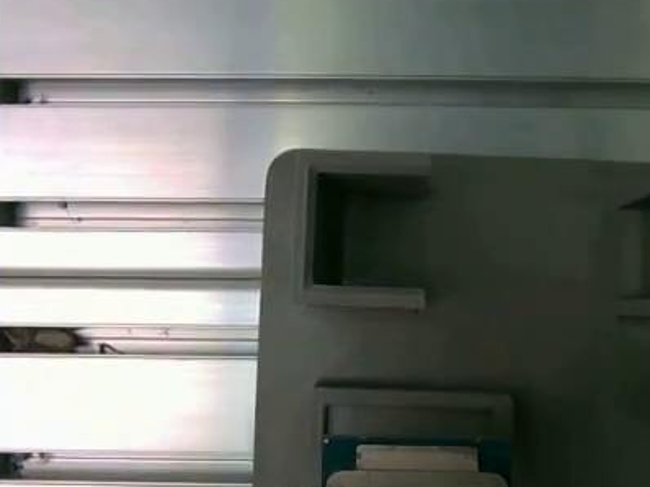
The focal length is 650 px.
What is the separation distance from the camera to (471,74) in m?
0.205

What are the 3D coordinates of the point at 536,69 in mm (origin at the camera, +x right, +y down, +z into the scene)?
(67, -55, 203)

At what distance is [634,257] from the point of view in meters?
0.189

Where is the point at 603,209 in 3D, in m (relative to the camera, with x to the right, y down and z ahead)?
(0.085, -0.010, 0.191)

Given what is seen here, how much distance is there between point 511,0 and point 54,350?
18.5cm

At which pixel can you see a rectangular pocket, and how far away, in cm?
(415, 412), 18.1 cm

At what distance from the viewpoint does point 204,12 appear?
8.41 inches

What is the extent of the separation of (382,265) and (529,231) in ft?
0.151

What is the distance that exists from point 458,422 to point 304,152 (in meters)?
0.087

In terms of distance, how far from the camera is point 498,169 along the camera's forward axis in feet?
0.642

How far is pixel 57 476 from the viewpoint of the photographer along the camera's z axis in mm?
209

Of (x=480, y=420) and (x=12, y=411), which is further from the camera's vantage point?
(x=12, y=411)

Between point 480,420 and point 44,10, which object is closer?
point 480,420

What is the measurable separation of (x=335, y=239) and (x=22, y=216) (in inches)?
4.15

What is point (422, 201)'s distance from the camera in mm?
197

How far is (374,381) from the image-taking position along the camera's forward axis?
0.193 meters

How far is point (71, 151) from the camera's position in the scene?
214 millimetres

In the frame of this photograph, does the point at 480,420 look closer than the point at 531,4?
Yes
